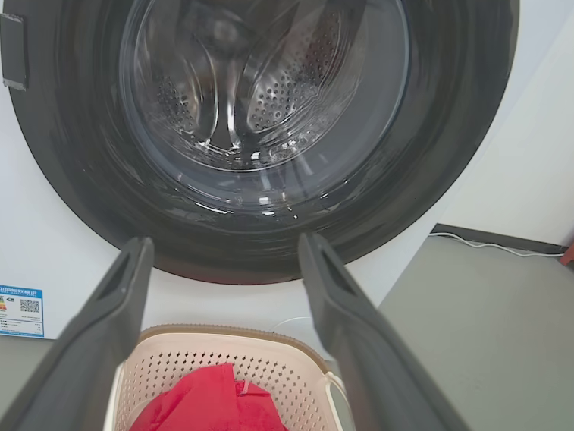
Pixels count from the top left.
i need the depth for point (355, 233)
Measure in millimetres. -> 488 millimetres or so.
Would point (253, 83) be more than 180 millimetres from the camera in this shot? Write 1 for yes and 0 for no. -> 1
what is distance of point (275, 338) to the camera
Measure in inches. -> Its depth is about 22.3 inches.
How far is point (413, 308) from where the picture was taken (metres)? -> Maybe 0.977 metres.
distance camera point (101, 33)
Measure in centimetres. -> Depth: 31.0 centimetres.
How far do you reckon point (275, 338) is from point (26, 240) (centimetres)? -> I'd say 37.6 centimetres.
